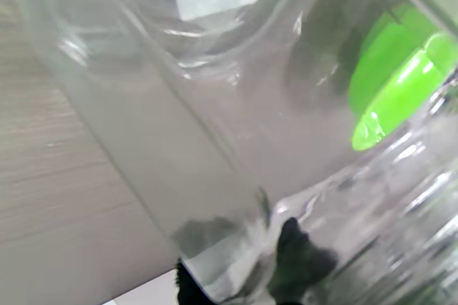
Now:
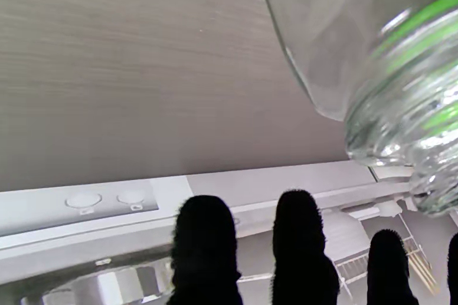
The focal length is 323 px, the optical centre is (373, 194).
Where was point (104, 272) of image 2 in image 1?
out of view
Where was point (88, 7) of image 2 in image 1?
out of view
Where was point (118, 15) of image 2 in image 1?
out of view
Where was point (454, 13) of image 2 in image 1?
moved
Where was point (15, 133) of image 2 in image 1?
out of view
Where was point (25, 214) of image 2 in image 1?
out of view
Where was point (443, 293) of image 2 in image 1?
out of view
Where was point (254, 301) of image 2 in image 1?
out of view
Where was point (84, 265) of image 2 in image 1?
out of view
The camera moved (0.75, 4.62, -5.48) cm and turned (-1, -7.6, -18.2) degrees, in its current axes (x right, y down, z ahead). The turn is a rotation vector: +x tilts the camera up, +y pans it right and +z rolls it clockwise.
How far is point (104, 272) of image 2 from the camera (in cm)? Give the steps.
In image 1: out of view, so can't triangulate
Depth ≈ 32.8 cm
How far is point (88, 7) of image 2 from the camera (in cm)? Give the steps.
In image 1: out of view, so can't triangulate
Depth ≈ 17.9 cm
